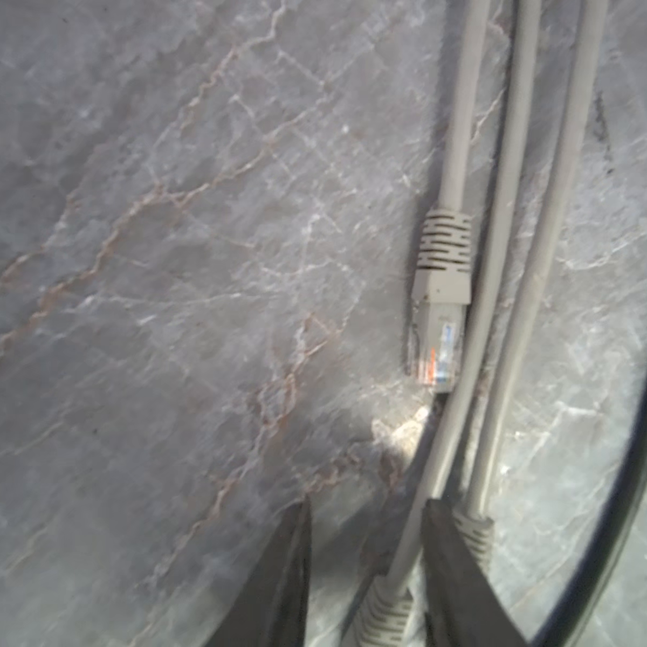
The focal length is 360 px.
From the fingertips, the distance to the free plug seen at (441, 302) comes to 6 cm.
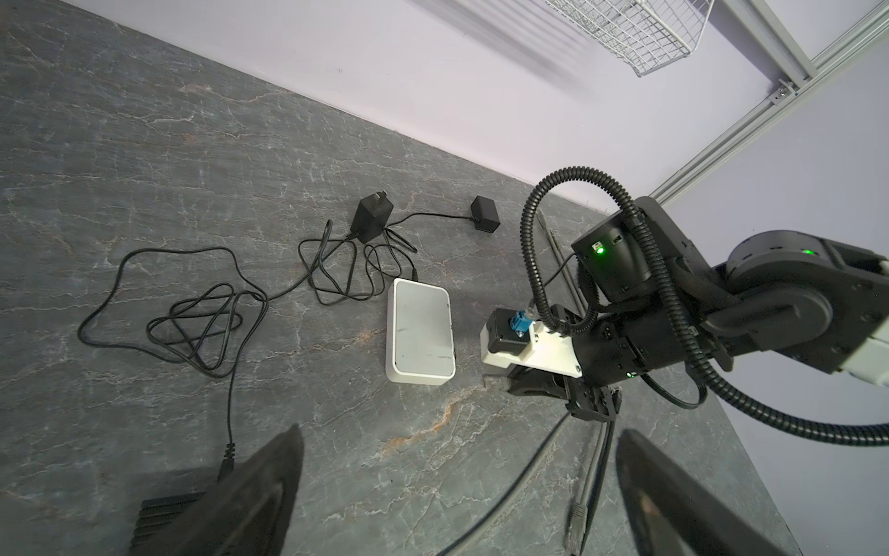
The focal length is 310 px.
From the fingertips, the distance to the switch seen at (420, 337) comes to 24 cm.
